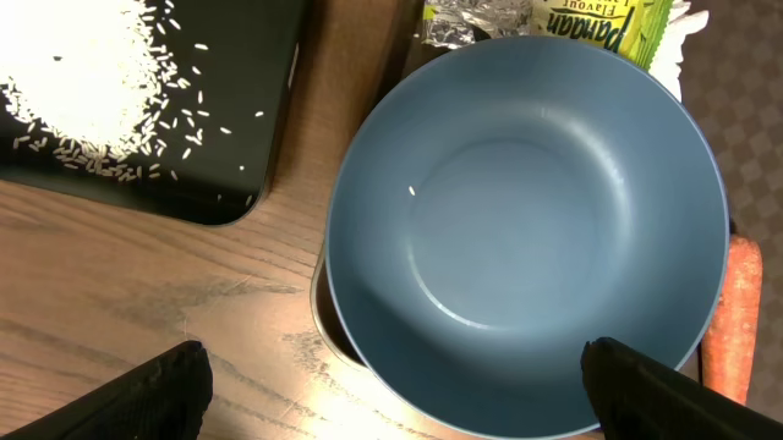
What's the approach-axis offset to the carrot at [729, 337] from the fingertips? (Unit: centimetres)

10.7 centimetres

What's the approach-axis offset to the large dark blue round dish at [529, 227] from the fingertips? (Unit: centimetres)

14.5 centimetres

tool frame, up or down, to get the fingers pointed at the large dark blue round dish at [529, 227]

down

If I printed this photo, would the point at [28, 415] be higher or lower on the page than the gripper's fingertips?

lower

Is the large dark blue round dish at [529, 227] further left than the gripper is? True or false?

false

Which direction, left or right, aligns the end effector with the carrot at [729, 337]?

right

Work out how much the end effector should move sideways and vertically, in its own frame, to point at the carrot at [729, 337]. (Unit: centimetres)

19.7 centimetres to the right; 9.1 centimetres down

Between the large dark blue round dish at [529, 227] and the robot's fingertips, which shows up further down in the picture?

the robot's fingertips

